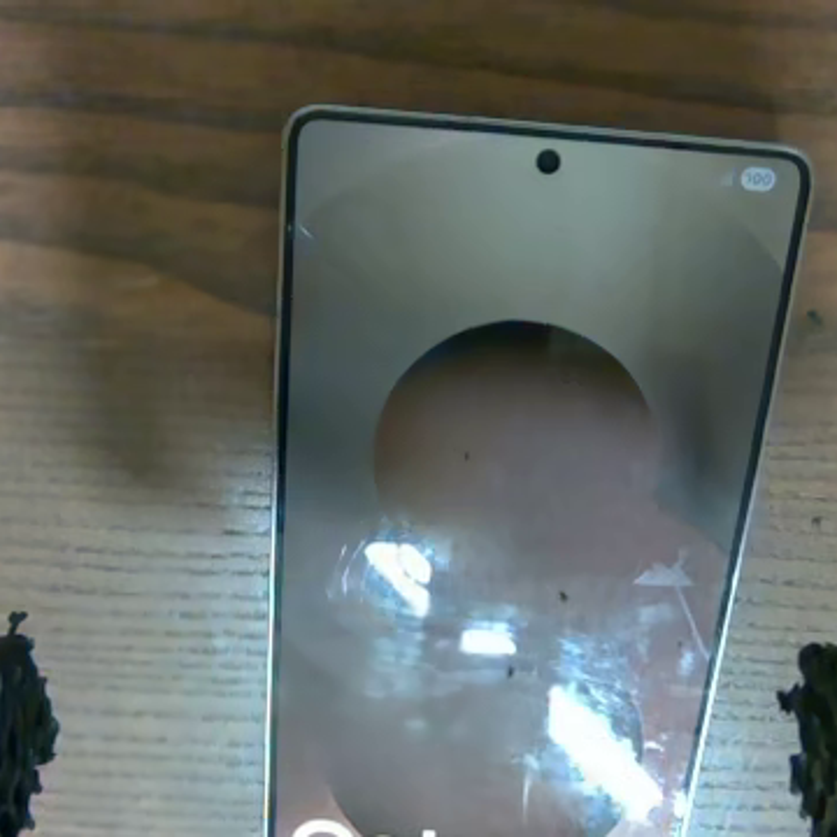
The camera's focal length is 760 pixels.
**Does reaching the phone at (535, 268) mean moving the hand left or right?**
right

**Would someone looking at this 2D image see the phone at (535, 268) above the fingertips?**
yes

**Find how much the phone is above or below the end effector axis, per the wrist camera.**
41mm up

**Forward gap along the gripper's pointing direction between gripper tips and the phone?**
49mm

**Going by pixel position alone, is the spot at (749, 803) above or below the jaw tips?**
below

